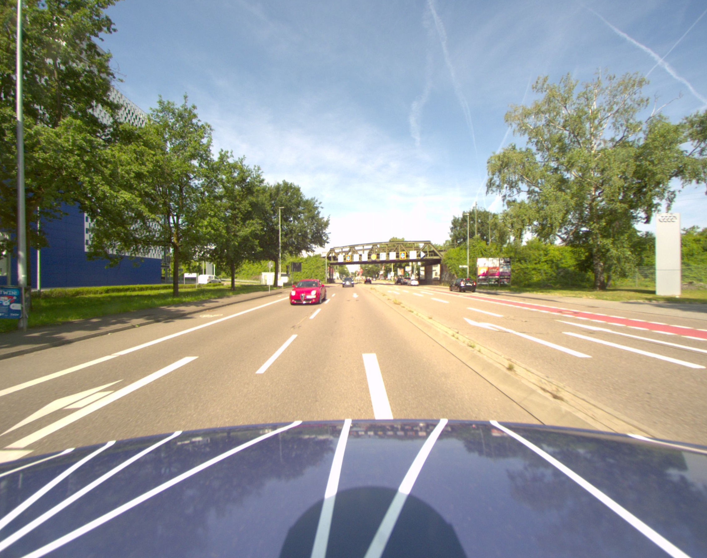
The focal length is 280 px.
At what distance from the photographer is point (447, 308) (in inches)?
568

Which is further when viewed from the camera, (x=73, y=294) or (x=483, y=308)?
(x=73, y=294)

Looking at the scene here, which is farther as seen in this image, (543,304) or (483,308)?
(543,304)

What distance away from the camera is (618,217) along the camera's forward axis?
22.6 meters

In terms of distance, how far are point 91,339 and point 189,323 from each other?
3.12m

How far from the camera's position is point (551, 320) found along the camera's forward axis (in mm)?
10859

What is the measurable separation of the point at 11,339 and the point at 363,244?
5652 centimetres

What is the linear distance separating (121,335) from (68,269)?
123ft

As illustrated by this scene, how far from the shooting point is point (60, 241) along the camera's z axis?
108 feet

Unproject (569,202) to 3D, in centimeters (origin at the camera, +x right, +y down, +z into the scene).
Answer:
(1580, -562, 2098)

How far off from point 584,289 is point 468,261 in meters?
18.5

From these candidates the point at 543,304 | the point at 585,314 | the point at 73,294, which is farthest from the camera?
the point at 73,294

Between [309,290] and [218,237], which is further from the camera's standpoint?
[218,237]

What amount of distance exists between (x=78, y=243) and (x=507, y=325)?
47.9 meters

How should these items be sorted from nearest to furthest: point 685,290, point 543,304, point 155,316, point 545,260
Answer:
1. point 155,316
2. point 543,304
3. point 685,290
4. point 545,260

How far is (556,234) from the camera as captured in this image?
22.4 m

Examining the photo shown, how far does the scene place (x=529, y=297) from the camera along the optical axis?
901 inches

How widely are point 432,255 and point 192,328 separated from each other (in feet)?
164

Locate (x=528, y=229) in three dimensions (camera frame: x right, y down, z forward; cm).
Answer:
(1351, -378, 2208)

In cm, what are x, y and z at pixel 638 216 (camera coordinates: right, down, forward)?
(2359, -515, 2387)

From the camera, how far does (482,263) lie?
37.7 metres

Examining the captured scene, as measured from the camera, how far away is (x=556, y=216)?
2056 centimetres

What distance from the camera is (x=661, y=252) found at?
20.0 m
